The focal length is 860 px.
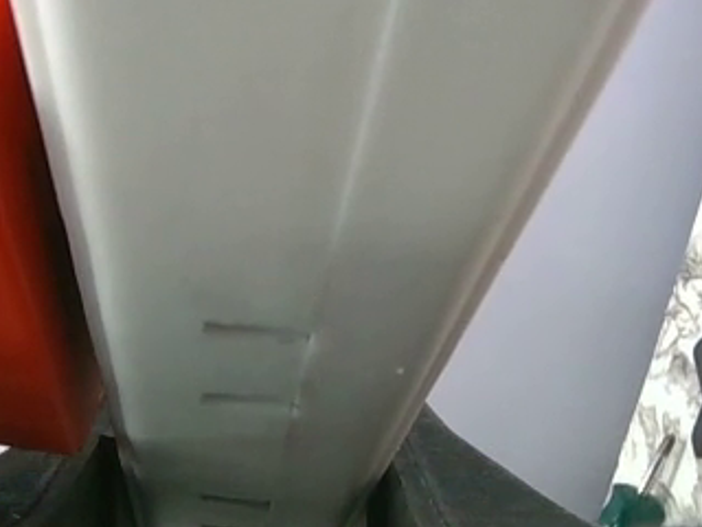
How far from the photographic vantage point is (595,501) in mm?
616

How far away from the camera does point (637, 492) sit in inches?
18.54

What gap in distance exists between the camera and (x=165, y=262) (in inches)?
2.54

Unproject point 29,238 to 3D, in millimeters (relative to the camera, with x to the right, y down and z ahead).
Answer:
(-24, -2, 63)

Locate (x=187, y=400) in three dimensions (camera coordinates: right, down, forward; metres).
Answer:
(-0.016, 0.013, 0.082)

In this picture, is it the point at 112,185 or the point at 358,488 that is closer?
the point at 112,185

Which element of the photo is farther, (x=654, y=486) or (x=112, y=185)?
(x=654, y=486)

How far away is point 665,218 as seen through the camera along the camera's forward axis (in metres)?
0.567

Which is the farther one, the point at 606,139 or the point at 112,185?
the point at 606,139

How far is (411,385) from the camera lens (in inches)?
3.17

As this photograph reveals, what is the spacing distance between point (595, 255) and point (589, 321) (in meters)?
0.045

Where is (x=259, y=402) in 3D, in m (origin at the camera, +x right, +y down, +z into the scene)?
(-0.009, 0.013, 0.082)

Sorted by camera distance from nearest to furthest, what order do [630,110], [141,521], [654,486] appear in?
[141,521], [654,486], [630,110]

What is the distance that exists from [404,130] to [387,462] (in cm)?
4.9

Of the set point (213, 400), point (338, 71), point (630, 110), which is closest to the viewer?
point (338, 71)

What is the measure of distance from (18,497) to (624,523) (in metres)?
0.431

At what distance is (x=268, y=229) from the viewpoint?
0.062 metres

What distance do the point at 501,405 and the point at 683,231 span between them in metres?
0.166

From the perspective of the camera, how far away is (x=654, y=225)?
568 mm

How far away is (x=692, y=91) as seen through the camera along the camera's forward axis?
547 millimetres

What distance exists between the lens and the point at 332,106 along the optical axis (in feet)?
0.175
